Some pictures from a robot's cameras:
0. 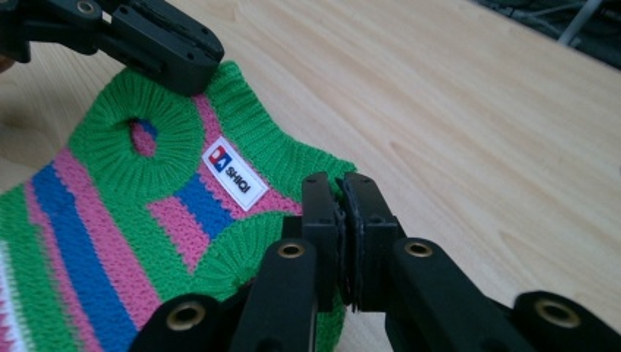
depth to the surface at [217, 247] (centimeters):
12.8
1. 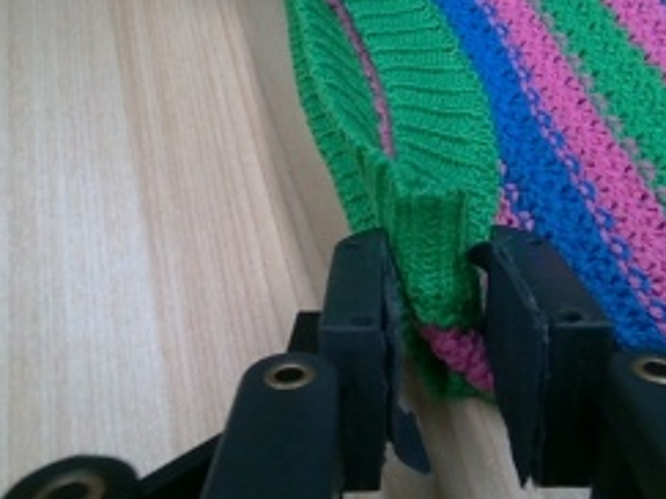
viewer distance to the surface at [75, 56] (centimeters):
15.8
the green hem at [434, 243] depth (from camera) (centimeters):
9.5
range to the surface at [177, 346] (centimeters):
11.9
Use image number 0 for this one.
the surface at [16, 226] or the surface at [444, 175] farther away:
surface at [444, 175]
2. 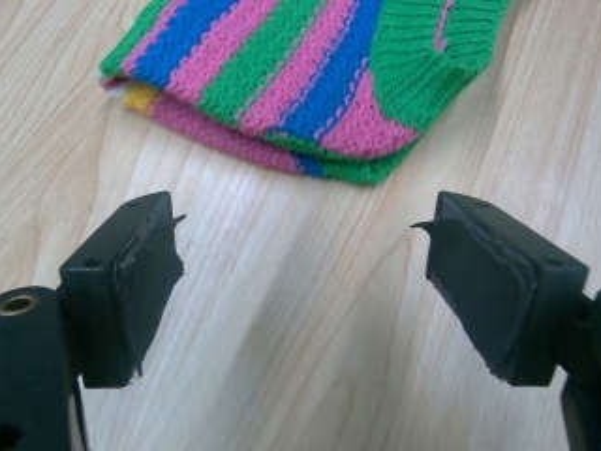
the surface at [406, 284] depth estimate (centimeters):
13.1
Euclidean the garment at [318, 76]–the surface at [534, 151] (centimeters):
8.0
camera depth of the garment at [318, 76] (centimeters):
15.2
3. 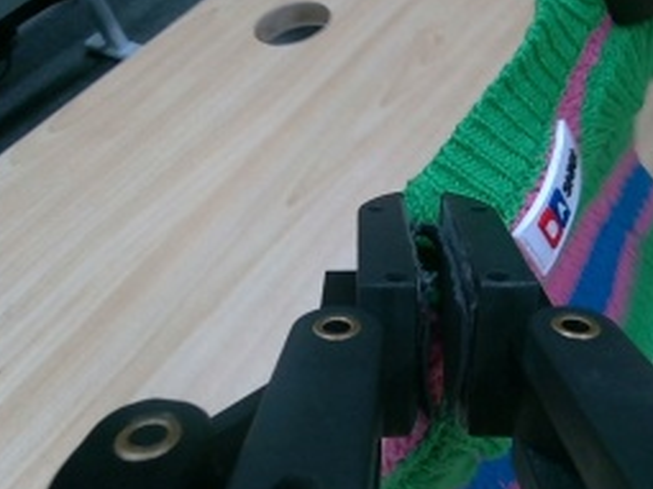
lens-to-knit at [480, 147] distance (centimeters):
12.4
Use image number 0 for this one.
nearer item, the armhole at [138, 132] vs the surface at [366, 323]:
surface at [366, 323]
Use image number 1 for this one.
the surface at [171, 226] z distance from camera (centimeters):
13.2
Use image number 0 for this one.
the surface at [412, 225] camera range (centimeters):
16.6
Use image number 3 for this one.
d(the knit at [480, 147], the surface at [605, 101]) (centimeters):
4.9
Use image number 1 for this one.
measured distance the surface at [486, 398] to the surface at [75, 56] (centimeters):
13.2
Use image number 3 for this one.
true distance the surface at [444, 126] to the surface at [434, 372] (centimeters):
19.6
